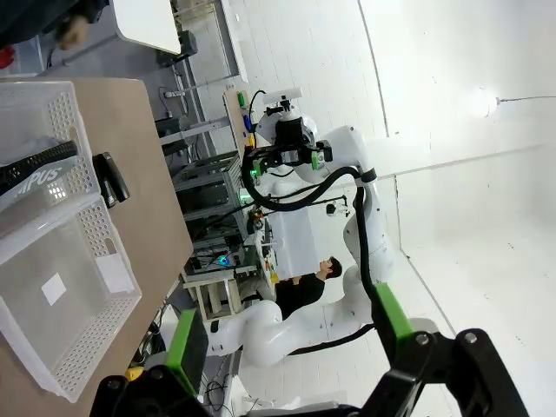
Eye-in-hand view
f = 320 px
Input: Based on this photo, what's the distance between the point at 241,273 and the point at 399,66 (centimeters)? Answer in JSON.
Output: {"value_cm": 286.4}
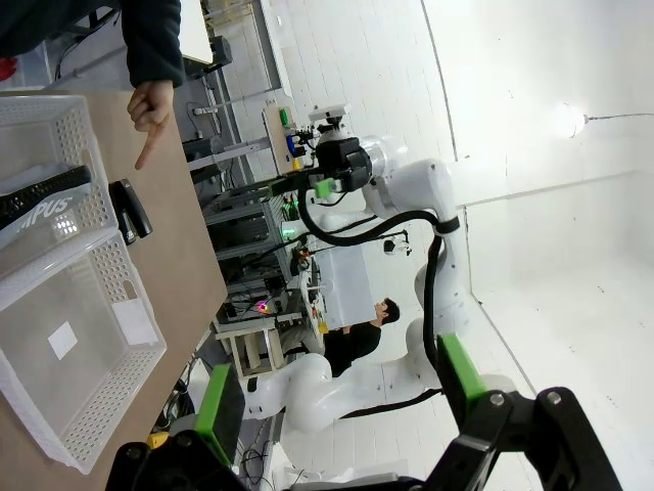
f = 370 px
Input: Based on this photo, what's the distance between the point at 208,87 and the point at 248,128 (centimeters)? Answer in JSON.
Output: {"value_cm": 60.0}
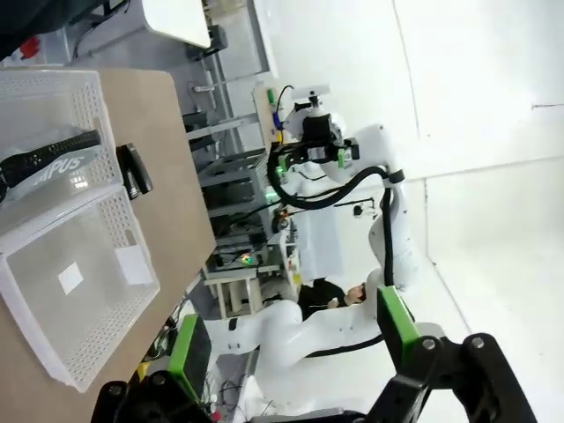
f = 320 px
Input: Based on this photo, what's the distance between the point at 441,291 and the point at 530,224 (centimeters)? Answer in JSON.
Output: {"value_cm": 181.0}
